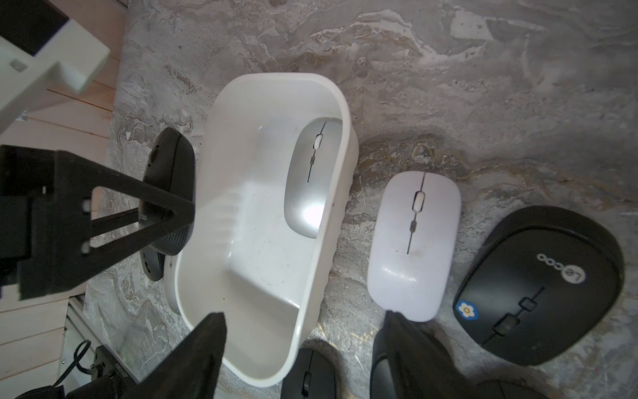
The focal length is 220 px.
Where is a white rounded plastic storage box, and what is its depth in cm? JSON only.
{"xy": [253, 270], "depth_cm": 27.4}
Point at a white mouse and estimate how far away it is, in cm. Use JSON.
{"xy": [419, 211], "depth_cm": 17.0}
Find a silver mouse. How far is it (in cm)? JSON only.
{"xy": [317, 144], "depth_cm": 21.7}
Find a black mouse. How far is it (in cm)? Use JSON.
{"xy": [541, 286], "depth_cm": 13.1}
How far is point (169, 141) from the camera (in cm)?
17.4
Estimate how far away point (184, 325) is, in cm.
33.4
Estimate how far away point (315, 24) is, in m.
0.26
